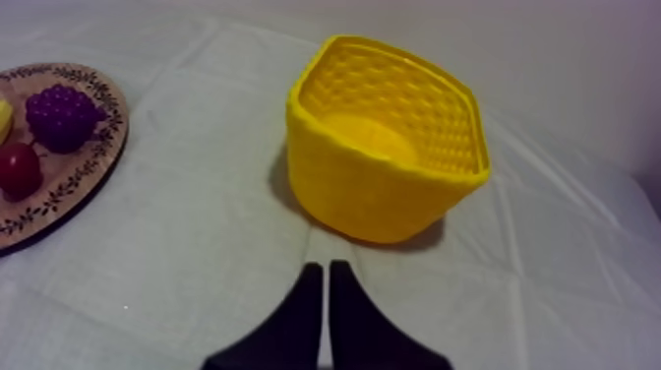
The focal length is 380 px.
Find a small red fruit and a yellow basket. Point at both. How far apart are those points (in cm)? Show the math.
Small red fruit: at (22, 177), depth ≈ 24.3 cm
Yellow basket: at (370, 176), depth ≈ 27.7 cm
Difference across the image ≈ 29.5 cm
Depth difference = 27.7 - 24.3 = 3.4 cm
Total distance = √(difference across the image² + depth difference²) = √(29.5² + 3.4²) = 29.7 cm
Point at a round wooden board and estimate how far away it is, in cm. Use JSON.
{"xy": [77, 171], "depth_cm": 28.9}
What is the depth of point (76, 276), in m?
0.235
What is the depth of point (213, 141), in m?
0.380
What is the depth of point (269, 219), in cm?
33.3
